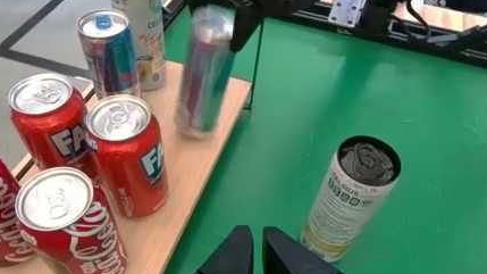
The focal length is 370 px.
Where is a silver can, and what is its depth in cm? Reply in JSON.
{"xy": [210, 57], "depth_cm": 36.3}
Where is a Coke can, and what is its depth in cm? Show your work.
Location: (68, 230)
Opposite edges: (43, 258), (107, 201)
Span in the image = √((107 - 43)² + (258 - 201)²) = 86 px
True span ≈ 6.0 cm
Depth = focal length · true span / span in the image = 370 · 6.0 / 86 = 25.8 cm
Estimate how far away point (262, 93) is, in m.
0.59
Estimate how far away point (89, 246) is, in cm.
26.8
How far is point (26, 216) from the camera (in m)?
0.25
